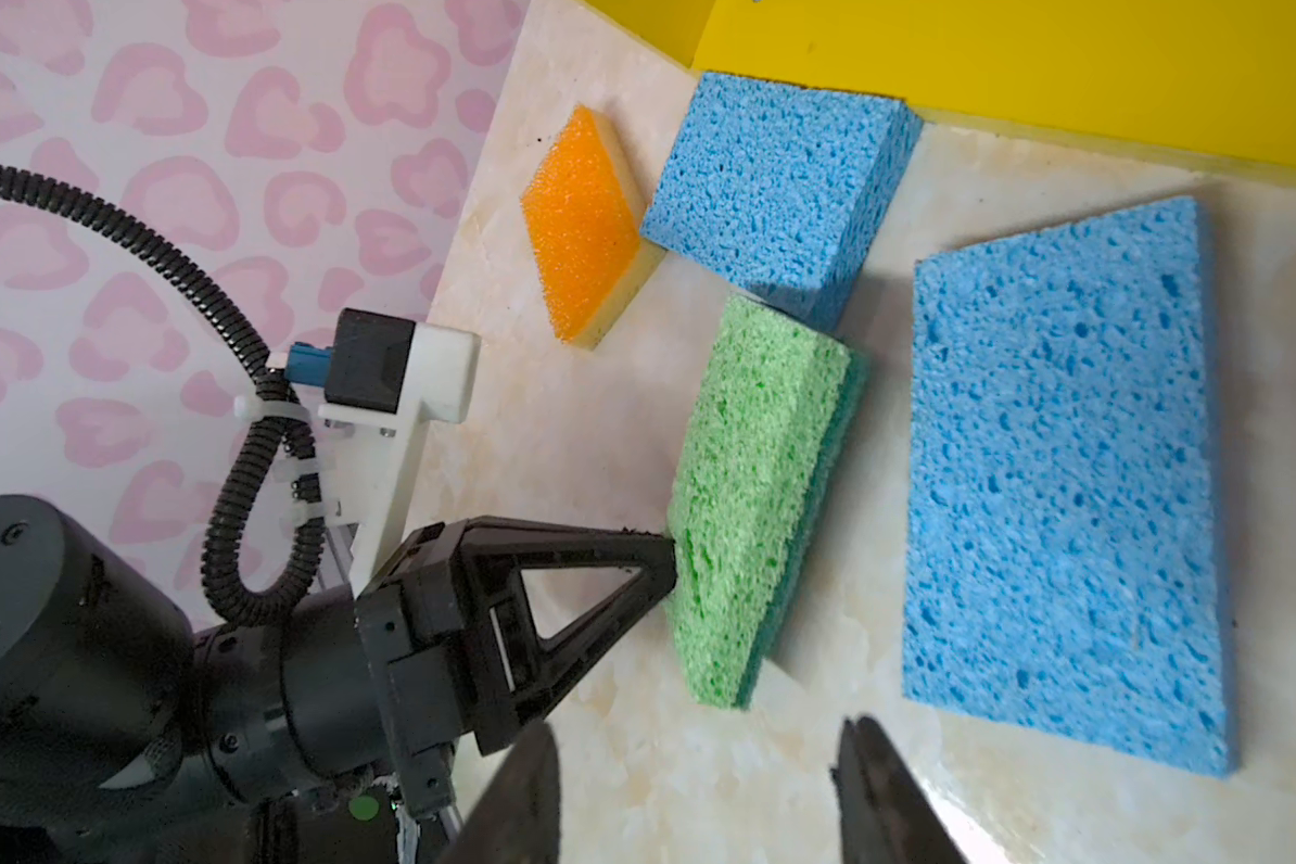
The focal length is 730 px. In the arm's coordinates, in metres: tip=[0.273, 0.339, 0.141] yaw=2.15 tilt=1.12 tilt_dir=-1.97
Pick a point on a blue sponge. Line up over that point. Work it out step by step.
Blue sponge: at (1065, 610)
Where the gripper would land: (1078, 713)
Offset right in the image ≈ 0.001 m
Offset up in the image ≈ 0.021 m
Image right, in the arm's axes = (cos(yaw), sin(yaw)) = (cos(2.15), sin(2.15)) = (-0.547, 0.837)
Image up, in the arm's axes = (-sin(yaw), cos(yaw)) = (-0.837, -0.547)
Move = offset right × image right + offset up × image up = 0.001 × (-0.547, 0.837) + 0.021 × (-0.837, -0.547) = (-0.018, -0.011) m
Goal = tip + move = (0.273, 0.339) + (-0.018, -0.011) = (0.255, 0.328) m
Length of the move = √((-0.018)² + (-0.011)²) = 0.021 m
Lined up already (within 0.02 m)? 0.021 ≥ 0.02, so no
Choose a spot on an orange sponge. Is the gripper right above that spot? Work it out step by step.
Orange sponge: at (581, 203)
Where the gripper would land: (1078, 713)
Offset right in the image ≈ -0.207 m
Offset up in the image ≈ 0.220 m
Image right, in the arm's axes = (cos(yaw), sin(yaw)) = (cos(2.15), sin(2.15)) = (-0.547, 0.837)
Image up, in the arm's axes = (-sin(yaw), cos(yaw)) = (-0.837, -0.547)
Move = offset right × image right + offset up × image up = -0.207 × (-0.547, 0.837) + 0.220 × (-0.837, -0.547) = (-0.071, -0.294) m
Goal = tip + move = (0.273, 0.339) + (-0.071, -0.294) = (0.202, 0.045) m
Length of the move = √((-0.071)² + (-0.294)²) = 0.302 m
Lined up (within 0.02 m)? 0.302 ≥ 0.02, so no
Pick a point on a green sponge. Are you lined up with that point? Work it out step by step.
Green sponge: at (783, 380)
Where the gripper would land: (1078, 713)
Offset right in the image ≈ -0.066 m
Offset up in the image ≈ 0.089 m
Image right, in the arm's axes = (cos(yaw), sin(yaw)) = (cos(2.15), sin(2.15)) = (-0.547, 0.837)
Image up, in the arm's axes = (-sin(yaw), cos(yaw)) = (-0.837, -0.547)
Move = offset right × image right + offset up × image up = -0.066 × (-0.547, 0.837) + 0.089 × (-0.837, -0.547) = (-0.038, -0.104) m
Goal = tip + move = (0.273, 0.339) + (-0.038, -0.104) = (0.235, 0.235) m
Length of the move = √((-0.038)² + (-0.104)²) = 0.111 m
Lined up (within 0.02 m)? 0.111 ≥ 0.02, so no
